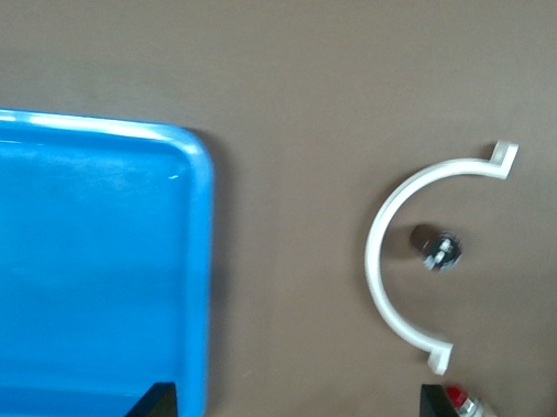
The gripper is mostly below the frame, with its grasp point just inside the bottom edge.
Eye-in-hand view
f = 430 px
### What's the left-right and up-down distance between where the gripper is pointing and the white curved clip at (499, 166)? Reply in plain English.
Correction is 150 millimetres right and 111 millimetres up.

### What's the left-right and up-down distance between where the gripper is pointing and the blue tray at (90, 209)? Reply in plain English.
Roughly 183 millimetres left and 77 millimetres up.

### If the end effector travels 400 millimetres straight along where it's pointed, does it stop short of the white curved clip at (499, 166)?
no

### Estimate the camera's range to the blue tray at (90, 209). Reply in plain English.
Around 350 millimetres.

